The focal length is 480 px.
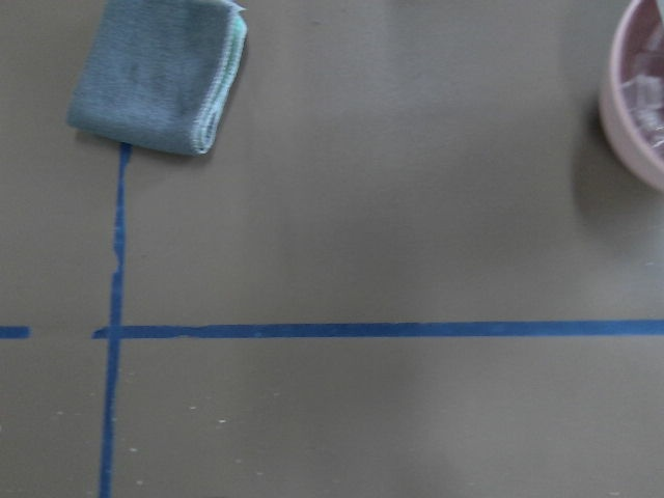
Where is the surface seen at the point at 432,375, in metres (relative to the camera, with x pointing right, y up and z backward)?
(0.068, -0.088, -0.331)

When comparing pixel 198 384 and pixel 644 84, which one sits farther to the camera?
pixel 198 384

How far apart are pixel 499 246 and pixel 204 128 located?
229 millimetres

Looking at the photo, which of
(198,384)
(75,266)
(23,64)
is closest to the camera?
(198,384)

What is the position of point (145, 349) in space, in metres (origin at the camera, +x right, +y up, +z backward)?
(-0.142, -0.077, -0.362)

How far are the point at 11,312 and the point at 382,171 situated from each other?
1.027 feet

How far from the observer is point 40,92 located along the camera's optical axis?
0.402 meters

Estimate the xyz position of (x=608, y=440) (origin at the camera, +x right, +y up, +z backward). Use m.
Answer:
(0.179, -0.126, -0.311)

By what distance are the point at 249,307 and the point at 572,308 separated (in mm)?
225

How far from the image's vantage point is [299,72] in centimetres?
37.2

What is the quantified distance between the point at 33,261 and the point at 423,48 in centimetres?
34.8

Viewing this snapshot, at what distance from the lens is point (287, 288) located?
13.88 inches

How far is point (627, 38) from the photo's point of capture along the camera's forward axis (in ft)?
0.912

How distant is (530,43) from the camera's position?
0.349m

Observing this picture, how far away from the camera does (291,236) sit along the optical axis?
1.170 ft

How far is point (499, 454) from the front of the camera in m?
0.319

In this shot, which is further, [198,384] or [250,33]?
[250,33]

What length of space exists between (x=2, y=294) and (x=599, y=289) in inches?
17.68

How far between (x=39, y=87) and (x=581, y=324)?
0.461m

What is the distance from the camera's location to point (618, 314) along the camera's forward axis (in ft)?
1.047

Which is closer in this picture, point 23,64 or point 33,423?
point 33,423

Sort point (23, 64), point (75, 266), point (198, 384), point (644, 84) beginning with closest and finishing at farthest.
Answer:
point (644, 84)
point (198, 384)
point (75, 266)
point (23, 64)

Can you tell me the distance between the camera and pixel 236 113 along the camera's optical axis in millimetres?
375
